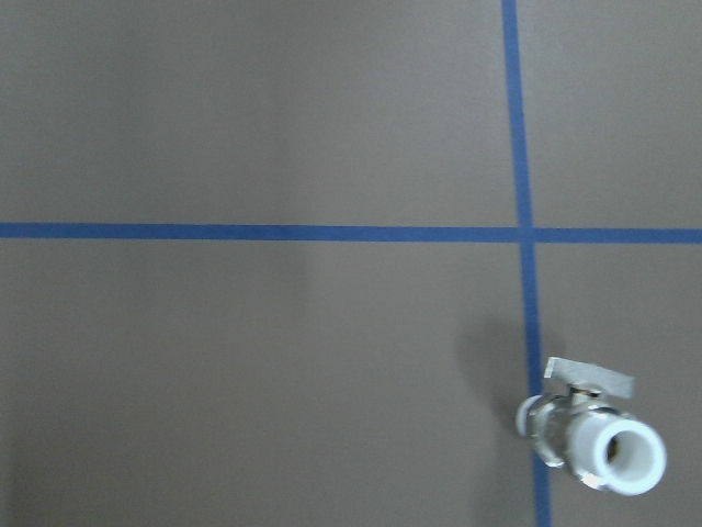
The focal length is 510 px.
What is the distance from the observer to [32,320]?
1.128ft

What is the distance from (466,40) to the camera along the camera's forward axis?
0.363 metres

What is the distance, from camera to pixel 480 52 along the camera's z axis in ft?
1.186

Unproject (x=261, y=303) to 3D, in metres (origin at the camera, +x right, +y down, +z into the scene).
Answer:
(-0.060, 0.026, 0.344)

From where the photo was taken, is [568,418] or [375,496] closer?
[568,418]

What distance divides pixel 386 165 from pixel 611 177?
0.512 ft

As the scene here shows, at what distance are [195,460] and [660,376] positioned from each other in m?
0.314

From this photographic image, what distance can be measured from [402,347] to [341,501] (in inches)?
4.20

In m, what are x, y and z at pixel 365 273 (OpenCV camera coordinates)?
(0.010, 0.006, 0.346)

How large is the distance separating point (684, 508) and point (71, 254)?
1.453 feet

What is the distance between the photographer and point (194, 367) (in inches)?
13.37

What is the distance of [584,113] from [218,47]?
0.263 metres

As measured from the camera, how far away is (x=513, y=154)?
1.163ft

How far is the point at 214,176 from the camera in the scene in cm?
35.4

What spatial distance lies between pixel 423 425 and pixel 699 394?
186 millimetres

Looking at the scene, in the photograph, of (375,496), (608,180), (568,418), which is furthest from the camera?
(608,180)

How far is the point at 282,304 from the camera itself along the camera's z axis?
344 millimetres

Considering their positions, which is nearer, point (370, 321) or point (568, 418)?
point (568, 418)

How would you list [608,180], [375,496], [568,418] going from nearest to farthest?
1. [568,418]
2. [375,496]
3. [608,180]

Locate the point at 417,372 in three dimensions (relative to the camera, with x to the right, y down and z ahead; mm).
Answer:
(44, 71, 340)

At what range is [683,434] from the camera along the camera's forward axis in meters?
0.336

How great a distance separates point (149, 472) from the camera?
0.333m

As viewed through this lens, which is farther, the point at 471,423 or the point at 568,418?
the point at 471,423
